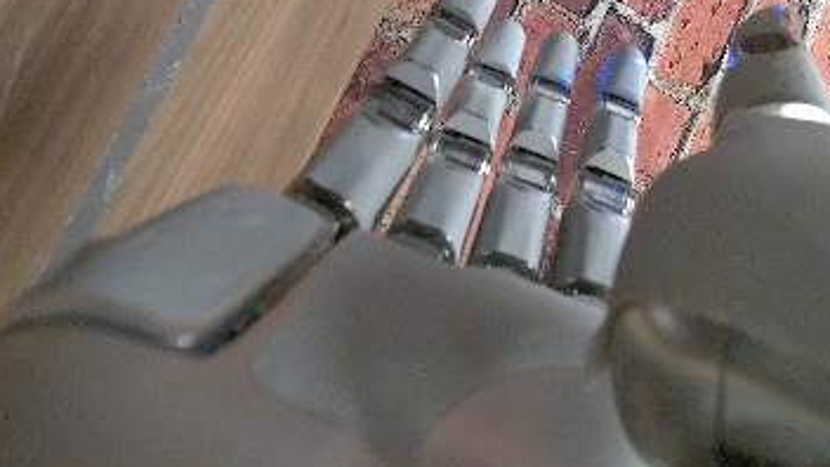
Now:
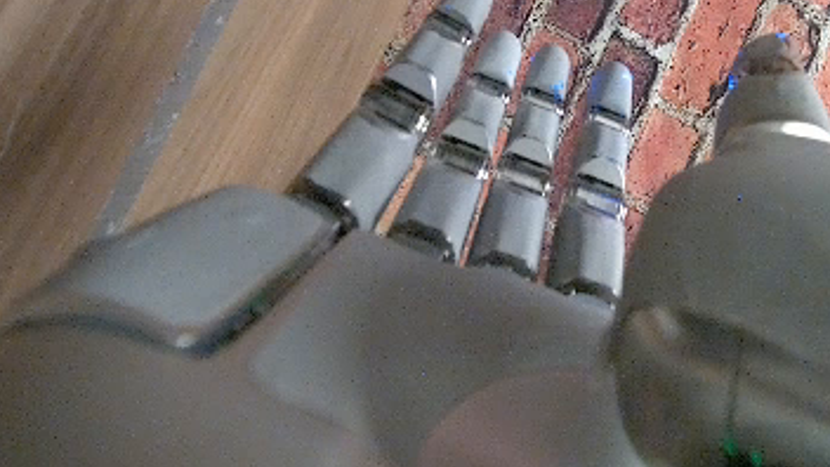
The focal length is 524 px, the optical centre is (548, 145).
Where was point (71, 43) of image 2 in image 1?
out of view
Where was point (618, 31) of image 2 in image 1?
[614, 8]
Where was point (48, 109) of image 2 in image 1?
[55, 41]
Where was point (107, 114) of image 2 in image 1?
[112, 54]
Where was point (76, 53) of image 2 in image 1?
out of view
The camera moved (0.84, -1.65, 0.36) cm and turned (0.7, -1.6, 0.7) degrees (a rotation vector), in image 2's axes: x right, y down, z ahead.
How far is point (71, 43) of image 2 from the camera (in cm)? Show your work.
In image 1: out of view, so can't triangulate
Depth by eye ≈ 17.4 cm
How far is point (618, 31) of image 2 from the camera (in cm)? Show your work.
In image 1: (614, 8)
Lens distortion: small, but non-square pixels can throw off triangulation
Depth by eye ≈ 53.0 cm
